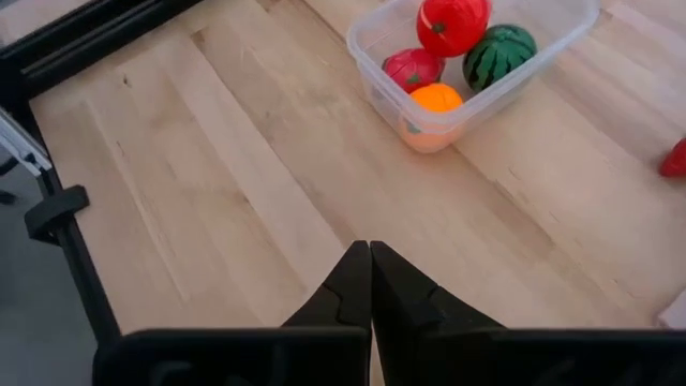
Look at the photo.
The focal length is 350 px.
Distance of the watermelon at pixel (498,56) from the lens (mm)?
285 millimeters

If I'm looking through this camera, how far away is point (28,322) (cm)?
110.8 centimeters

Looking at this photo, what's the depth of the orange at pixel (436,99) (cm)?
28.3 centimeters

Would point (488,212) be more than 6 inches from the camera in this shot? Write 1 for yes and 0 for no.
1

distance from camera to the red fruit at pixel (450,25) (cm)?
27.9 centimeters

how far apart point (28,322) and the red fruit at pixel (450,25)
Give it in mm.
1479 millimeters

